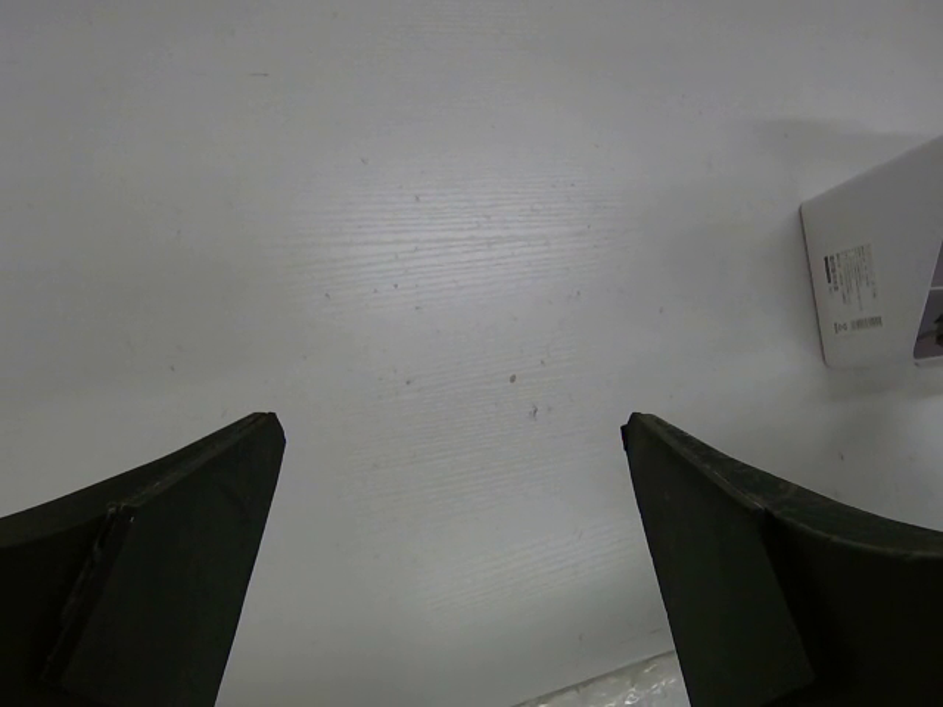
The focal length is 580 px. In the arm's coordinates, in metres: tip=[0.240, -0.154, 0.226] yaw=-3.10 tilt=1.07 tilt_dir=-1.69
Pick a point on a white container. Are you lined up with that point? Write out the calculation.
White container: pixel (873, 227)
Where the gripper would land if it went straight down: (368, 440)
Error right in the image ≈ 0.353 m
Error up in the image ≈ 0.150 m
Image right, in the arm's axes = (cos(yaw), sin(yaw)) = (cos(-3.10), sin(-3.10)) = (-0.999, -0.042)
Image up, in the arm's axes = (-sin(yaw), cos(yaw)) = (0.042, -0.999)
Move = error right * image right + error up * image up = 0.353 * (-0.999, -0.042) + 0.150 * (0.042, -0.999) = (-0.346, -0.165) m
Target = tip + move = (0.240, -0.154) + (-0.346, -0.165) = (-0.106, -0.319) m
Distance to move = sqrt((-0.346)^2 + (-0.165)^2) = 0.383 m
Lined up (within 0.02 m)? 0.383 >= 0.02, so no
